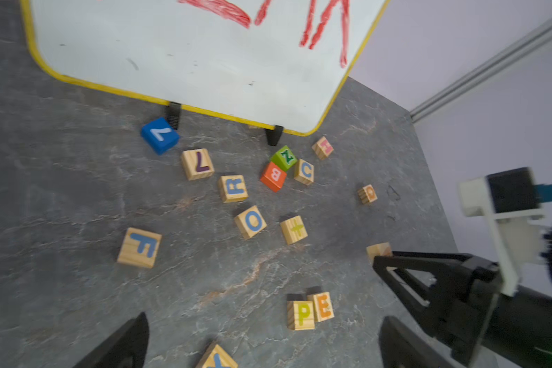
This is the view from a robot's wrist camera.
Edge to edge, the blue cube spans 32 millimetres.
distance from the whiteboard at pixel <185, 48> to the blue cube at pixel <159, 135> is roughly 91 millimetres
